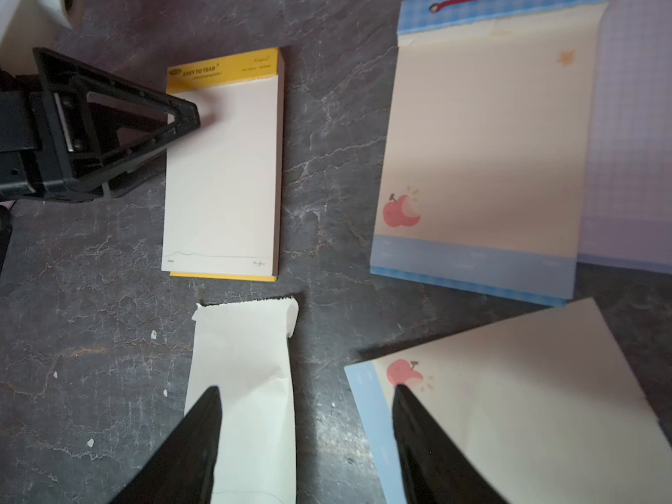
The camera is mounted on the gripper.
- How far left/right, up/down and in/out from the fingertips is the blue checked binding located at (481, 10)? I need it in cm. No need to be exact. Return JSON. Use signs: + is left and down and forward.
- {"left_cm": -9, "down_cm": -12, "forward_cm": 13}
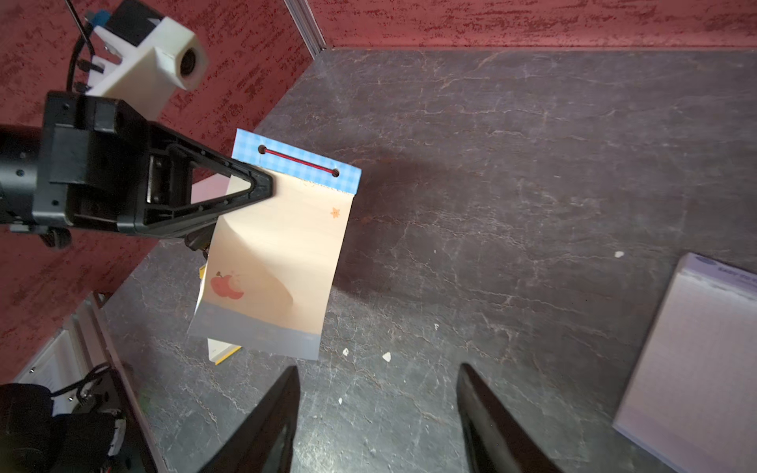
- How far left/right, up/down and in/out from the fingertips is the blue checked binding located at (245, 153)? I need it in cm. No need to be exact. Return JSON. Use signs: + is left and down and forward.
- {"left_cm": 9, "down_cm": -5, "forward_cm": 13}
